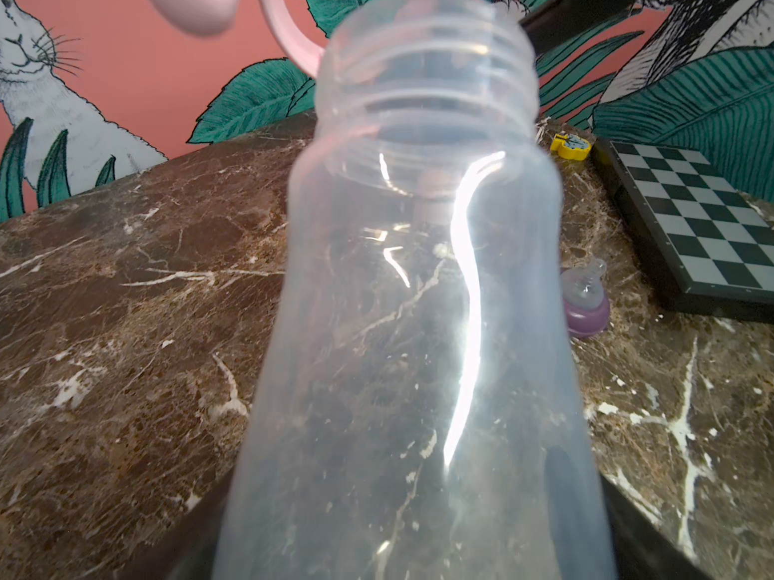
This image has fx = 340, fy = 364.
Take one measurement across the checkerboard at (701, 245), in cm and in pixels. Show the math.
Physical size ≈ 28.1 cm
Opposite edges: (608, 141), (770, 321)
Size in pixels = √((770 - 608)² + (321 - 141)²) = 242 px
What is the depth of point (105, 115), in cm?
40.5
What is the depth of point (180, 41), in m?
0.429
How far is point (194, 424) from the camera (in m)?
0.236
